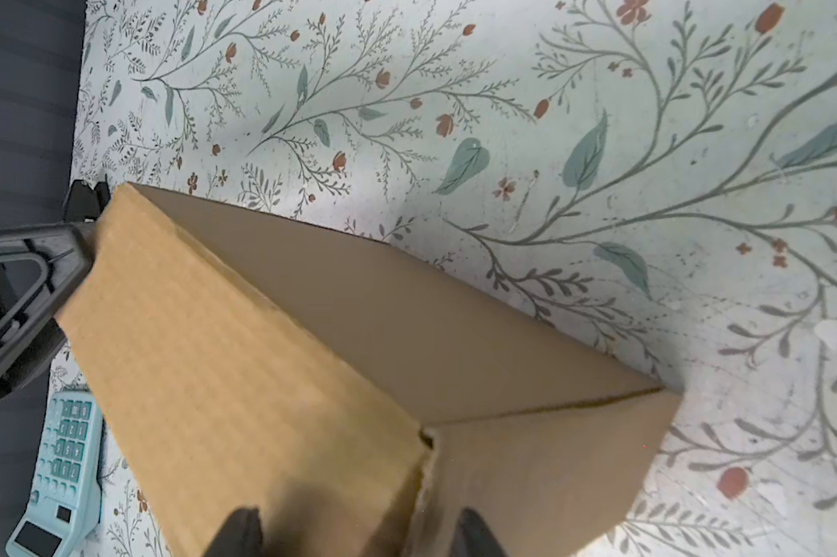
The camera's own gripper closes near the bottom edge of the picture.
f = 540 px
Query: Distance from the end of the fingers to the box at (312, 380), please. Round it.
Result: 3cm, roughly.
